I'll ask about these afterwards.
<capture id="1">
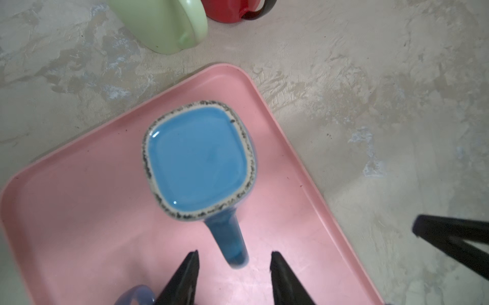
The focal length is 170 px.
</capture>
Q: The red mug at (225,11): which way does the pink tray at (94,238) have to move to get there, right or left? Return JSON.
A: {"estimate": "right"}
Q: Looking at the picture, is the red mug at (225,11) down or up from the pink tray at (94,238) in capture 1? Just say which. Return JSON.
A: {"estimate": "up"}
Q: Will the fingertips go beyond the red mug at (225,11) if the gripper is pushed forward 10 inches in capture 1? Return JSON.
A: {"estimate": true}
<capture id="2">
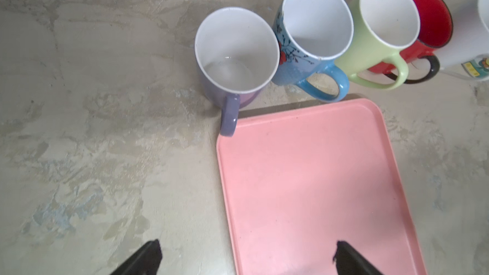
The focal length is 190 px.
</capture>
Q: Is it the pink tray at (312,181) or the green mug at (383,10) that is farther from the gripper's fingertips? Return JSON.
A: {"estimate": "green mug"}
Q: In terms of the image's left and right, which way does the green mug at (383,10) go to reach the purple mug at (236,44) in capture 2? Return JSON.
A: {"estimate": "left"}
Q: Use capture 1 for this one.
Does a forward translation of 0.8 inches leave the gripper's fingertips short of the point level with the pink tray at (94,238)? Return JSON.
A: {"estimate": true}
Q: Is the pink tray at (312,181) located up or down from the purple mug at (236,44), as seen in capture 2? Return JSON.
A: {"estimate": "down"}
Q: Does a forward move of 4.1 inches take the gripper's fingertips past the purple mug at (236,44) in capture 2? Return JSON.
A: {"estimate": false}
